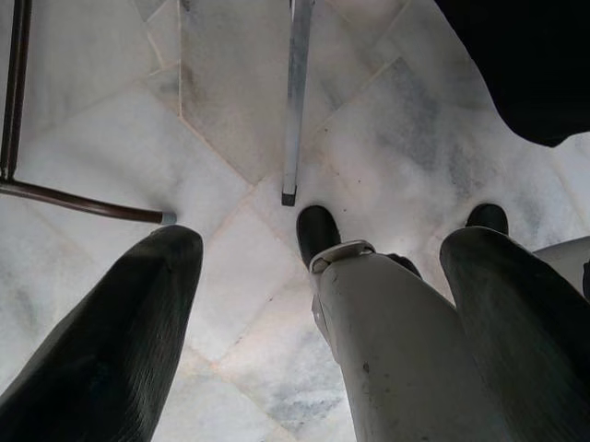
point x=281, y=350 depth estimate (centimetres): 65
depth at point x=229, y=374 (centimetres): 65
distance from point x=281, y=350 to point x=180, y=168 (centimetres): 36
